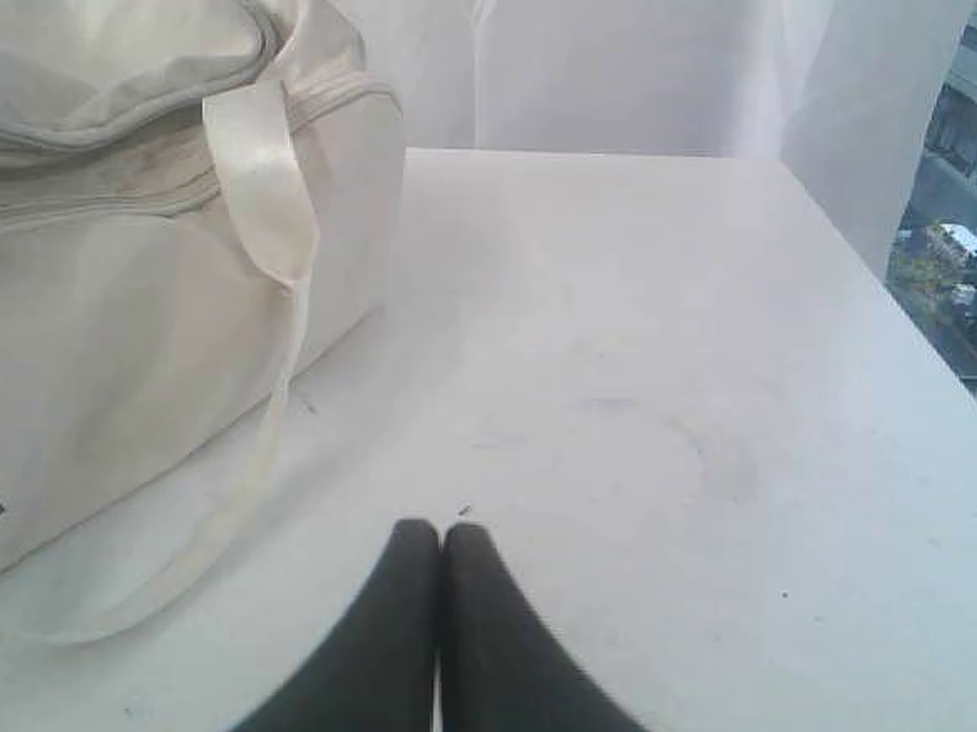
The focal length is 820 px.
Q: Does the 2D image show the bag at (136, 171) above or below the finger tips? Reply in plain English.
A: The bag at (136, 171) appears above the finger tips in the 2D image.
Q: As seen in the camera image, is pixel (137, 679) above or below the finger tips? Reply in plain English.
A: Pixel (137, 679) appears below the finger tips in the camera image.
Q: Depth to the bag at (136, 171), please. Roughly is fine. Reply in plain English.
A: The estimated depth of the bag at (136, 171) from the camera is 307 millimeters.
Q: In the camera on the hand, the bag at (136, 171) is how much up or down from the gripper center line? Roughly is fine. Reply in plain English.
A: Aligning the fingers with the bag at (136, 171), as seen in the wrist camera, takes a vertical move of 32 millimeters up.
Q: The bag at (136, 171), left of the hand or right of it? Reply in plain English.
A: The side of the gripper that the bag at (136, 171) is on is the left.
